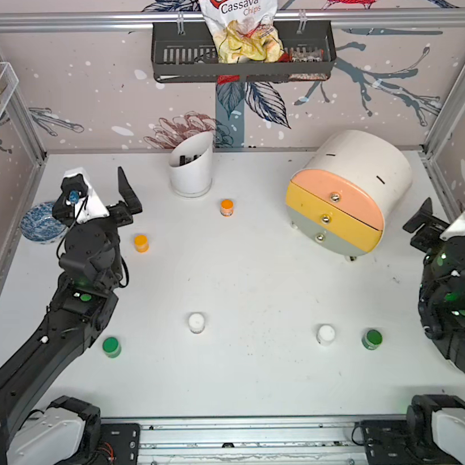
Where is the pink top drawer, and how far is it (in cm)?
(342, 192), 85.2 cm
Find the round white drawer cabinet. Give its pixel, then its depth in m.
(341, 200), 0.850 m
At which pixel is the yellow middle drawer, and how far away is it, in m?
(366, 235), 0.856 m
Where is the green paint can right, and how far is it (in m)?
(372, 340), 0.839 m
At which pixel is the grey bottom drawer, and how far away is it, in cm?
(320, 234), 96.4 cm
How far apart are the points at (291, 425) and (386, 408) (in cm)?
18.5
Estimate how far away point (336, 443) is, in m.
0.75
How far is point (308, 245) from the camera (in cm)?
101.2
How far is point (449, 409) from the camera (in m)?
0.64
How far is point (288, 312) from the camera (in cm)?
90.8
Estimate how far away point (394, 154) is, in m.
0.90
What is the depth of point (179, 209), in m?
1.09
